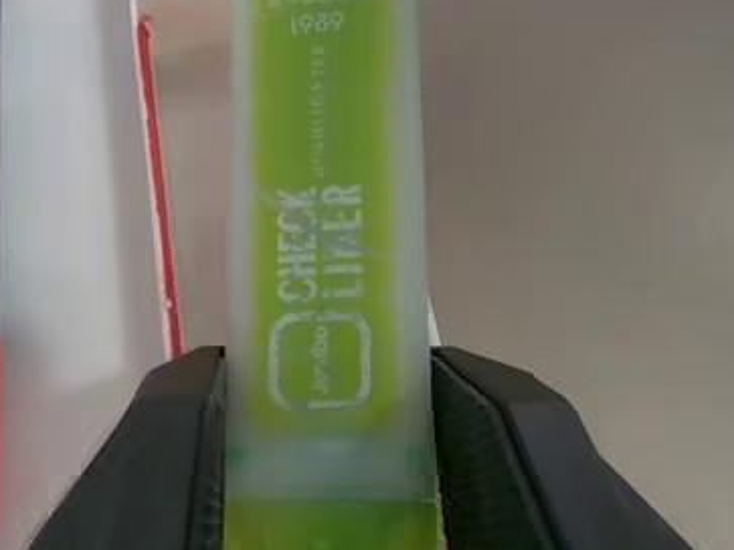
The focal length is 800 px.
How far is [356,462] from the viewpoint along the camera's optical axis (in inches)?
3.66

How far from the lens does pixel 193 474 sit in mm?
69

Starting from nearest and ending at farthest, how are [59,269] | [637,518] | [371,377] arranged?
[637,518], [371,377], [59,269]

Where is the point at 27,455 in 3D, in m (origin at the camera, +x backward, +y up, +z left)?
(-0.130, -0.031, 0.059)

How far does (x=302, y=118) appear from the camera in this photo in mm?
107

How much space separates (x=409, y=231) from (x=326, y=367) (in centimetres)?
2.1

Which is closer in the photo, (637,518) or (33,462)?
(637,518)

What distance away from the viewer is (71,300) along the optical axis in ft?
0.472

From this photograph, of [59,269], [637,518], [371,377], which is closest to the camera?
[637,518]

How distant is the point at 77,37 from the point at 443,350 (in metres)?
0.115

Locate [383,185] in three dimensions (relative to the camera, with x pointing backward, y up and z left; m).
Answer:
(-0.103, 0.011, -0.002)

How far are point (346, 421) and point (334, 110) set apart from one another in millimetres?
41

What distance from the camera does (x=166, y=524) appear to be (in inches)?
2.54

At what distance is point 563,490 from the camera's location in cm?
7.0

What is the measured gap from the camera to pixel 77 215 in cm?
15.2

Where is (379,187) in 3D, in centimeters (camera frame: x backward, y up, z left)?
(-10.3, 1.1, -0.1)

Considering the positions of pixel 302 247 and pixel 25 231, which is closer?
pixel 302 247

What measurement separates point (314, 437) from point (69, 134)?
0.098m

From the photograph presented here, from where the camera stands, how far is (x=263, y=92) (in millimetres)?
108

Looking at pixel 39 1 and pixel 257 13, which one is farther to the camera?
pixel 39 1

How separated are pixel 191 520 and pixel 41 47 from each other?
0.136 meters

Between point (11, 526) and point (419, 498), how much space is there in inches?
2.88

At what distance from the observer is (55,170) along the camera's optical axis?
0.156m
